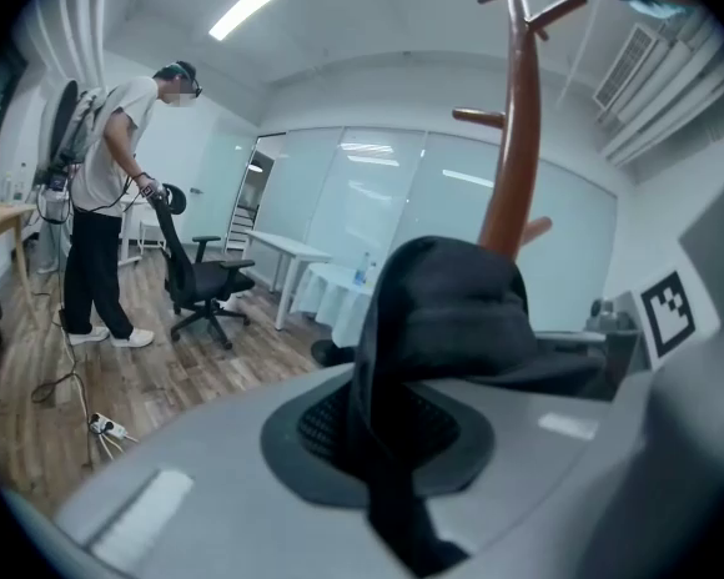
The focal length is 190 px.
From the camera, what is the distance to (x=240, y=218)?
3.506 metres

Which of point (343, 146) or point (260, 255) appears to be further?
point (260, 255)

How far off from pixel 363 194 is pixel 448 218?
97.2 centimetres

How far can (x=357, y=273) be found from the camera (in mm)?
1288

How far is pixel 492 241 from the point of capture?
10.7cm

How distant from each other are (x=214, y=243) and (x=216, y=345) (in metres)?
2.989

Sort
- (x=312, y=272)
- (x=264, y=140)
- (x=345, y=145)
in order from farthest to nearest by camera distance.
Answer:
1. (x=264, y=140)
2. (x=345, y=145)
3. (x=312, y=272)

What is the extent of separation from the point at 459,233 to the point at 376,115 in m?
1.844

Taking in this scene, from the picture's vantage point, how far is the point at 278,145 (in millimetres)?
2760

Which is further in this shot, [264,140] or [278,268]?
[264,140]

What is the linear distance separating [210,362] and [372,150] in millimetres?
2574

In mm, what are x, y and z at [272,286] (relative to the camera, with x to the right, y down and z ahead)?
(-1221, -31, 2445)

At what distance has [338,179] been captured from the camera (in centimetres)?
207.3

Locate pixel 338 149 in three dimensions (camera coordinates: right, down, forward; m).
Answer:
(-0.311, -1.810, 2.048)

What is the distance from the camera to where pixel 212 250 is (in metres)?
3.184

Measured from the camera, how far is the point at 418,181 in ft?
5.643

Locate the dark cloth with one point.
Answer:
[447,322]

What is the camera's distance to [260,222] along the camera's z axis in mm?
2698
